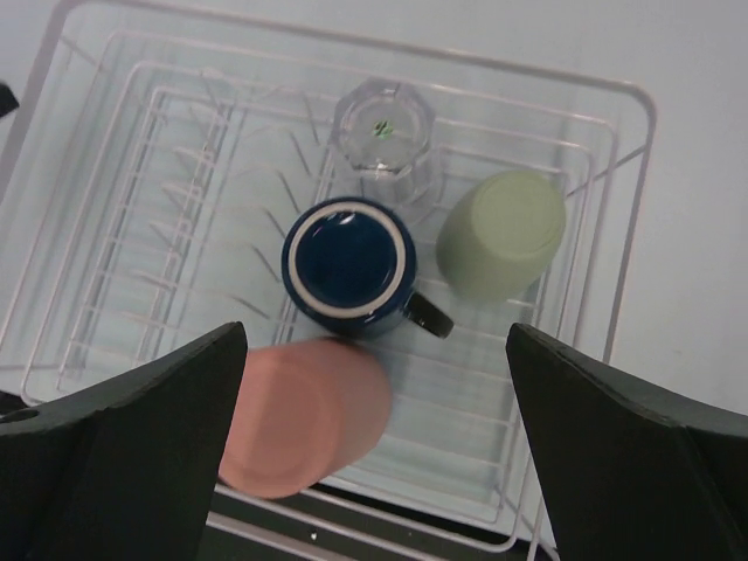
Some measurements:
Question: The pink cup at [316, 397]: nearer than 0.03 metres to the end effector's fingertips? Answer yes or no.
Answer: No

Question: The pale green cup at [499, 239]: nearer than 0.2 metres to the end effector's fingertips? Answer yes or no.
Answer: Yes

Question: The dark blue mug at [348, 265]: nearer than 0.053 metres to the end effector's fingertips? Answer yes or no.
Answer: No

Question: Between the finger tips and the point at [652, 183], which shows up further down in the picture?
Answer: The finger tips

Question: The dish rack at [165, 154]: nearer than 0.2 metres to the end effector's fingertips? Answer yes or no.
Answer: No

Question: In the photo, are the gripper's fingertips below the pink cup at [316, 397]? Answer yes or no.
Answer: No

